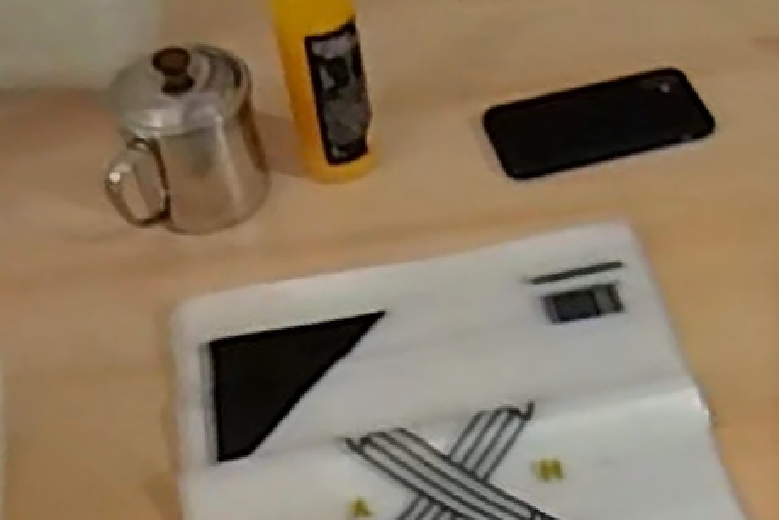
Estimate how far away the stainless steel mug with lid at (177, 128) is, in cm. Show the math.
Edge pixels: (190, 44), (190, 235)
Physical size across the line of sight ≈ 12.3 cm
Apparent size = 235 − 44 = 191 px
Focal length ≈ 1290 px
Depth = focal length × physical size ÷ apparent size = 1290 × 12.3 ÷ 191 = 83.1 cm
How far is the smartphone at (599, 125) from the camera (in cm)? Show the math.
Edge pixels: (492, 149), (702, 100)
Physical size across the line of sight ≈ 15.1 cm
Apparent size = √((702 − 492)² + (149 − 100)²) = 216 px
Depth = focal length × physical size ÷ apparent size = 1290 × 15.1 ÷ 216 = 90.2 cm
